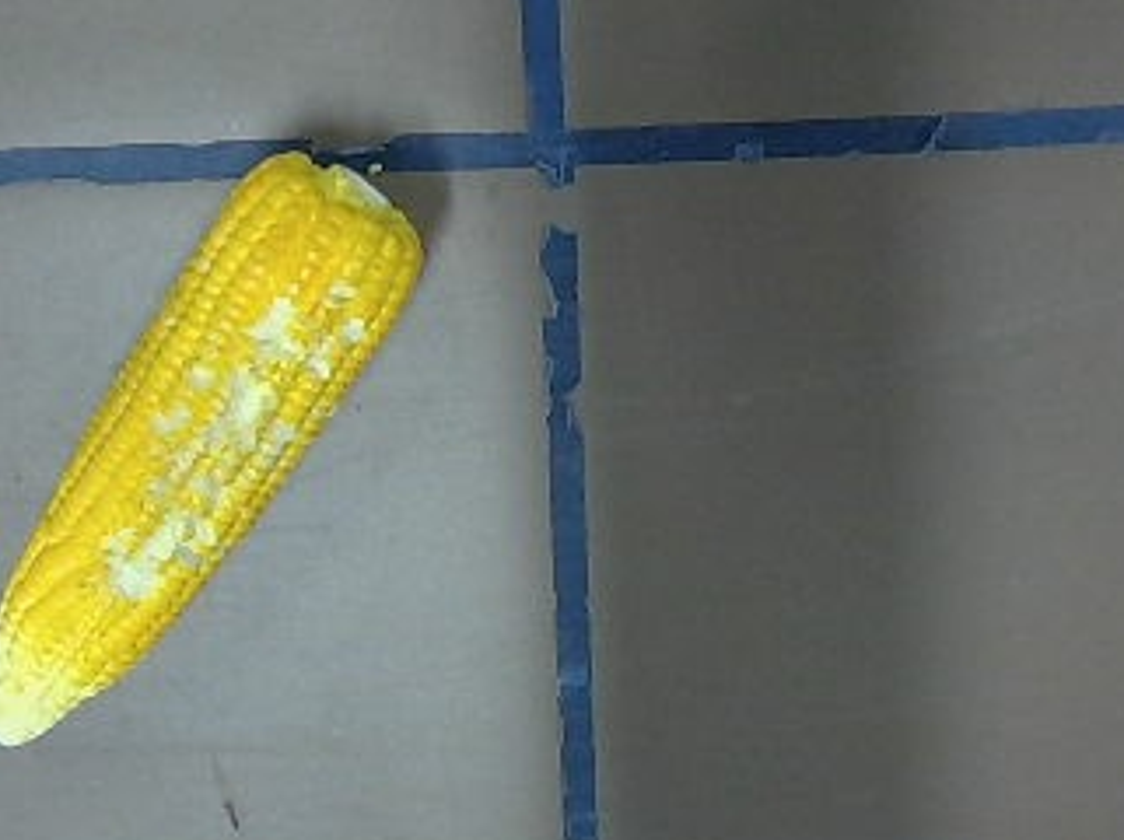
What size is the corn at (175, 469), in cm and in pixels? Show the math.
Real size ≈ 18.0 cm
Opposite edges: (1, 740), (362, 181)
Size in pixels = √((362 - 1)² + (740 - 181)²) = 665 px
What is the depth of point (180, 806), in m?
0.478
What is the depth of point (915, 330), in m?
0.451
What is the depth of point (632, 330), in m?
0.447
